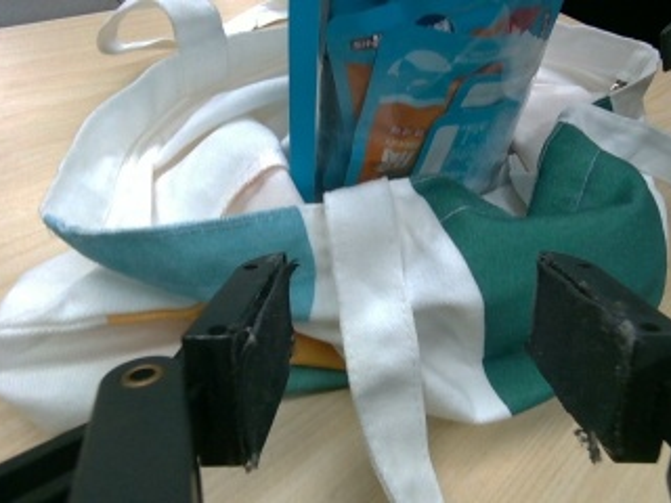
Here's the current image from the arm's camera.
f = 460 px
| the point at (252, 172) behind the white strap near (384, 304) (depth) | 0.032 metres |
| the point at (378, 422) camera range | 0.140 metres |
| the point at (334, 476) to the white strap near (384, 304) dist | 0.068 metres |
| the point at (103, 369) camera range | 0.176 metres |
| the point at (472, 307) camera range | 0.147 metres |
